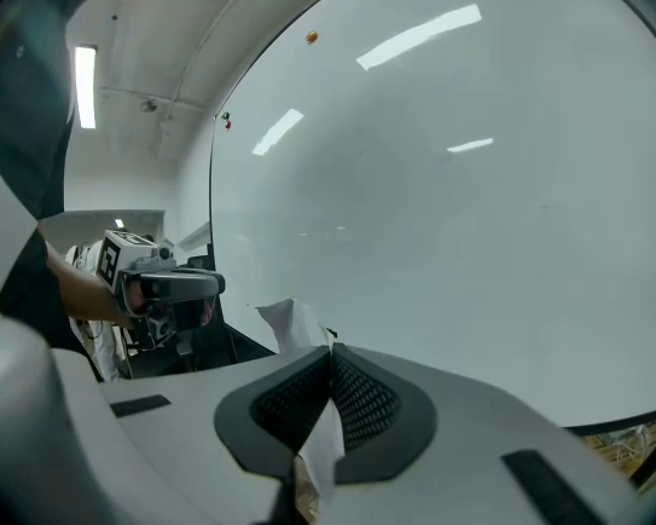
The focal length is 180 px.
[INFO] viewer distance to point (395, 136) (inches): 7.4
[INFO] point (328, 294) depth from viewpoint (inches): 11.5
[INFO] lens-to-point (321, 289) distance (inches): 11.7
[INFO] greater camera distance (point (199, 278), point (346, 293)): point (346, 293)
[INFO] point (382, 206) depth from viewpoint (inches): 8.4
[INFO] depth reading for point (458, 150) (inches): 5.8
